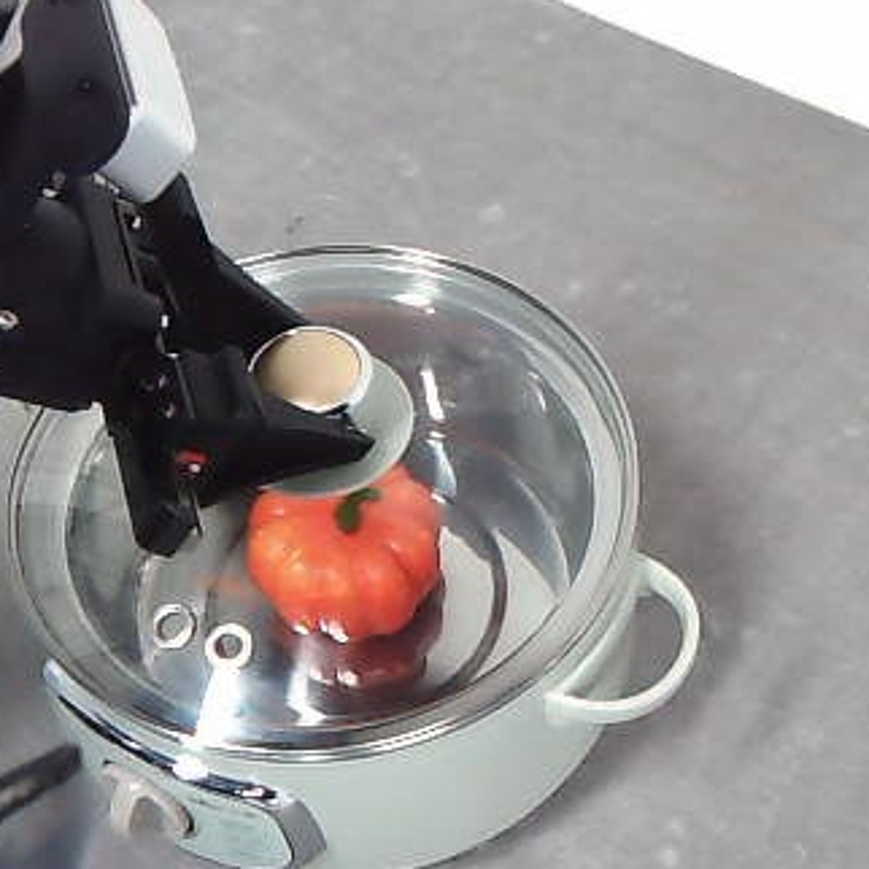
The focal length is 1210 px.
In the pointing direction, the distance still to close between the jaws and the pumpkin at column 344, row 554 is 0.338 meters.
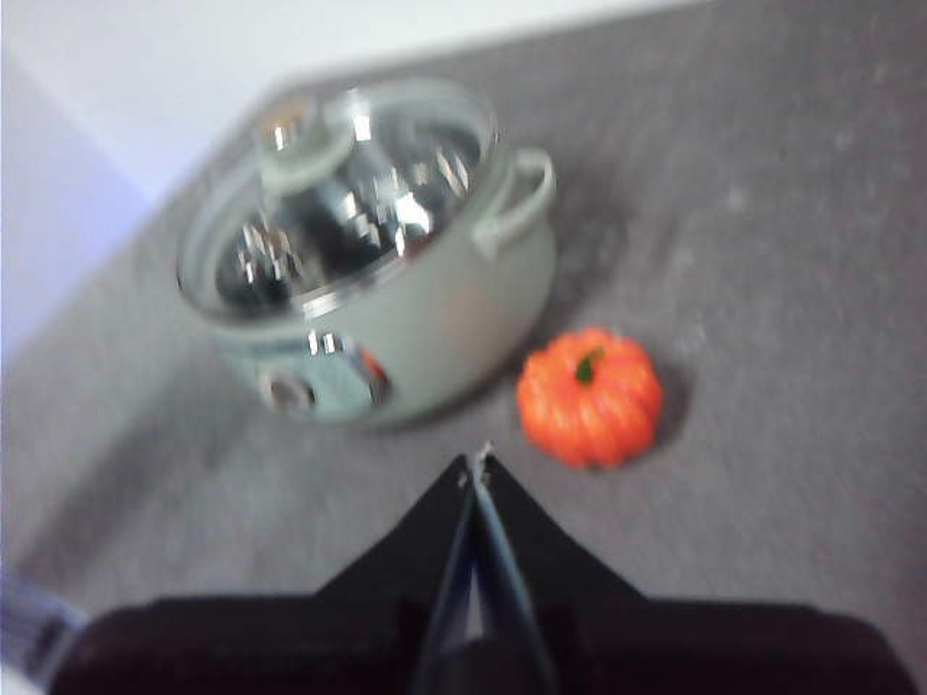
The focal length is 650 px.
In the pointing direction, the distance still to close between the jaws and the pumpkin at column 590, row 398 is 0.204 meters.
